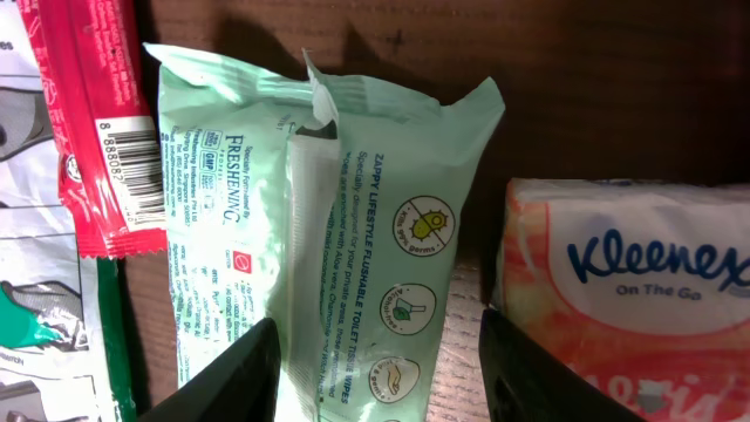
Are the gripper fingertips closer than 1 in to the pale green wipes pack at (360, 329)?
Yes.

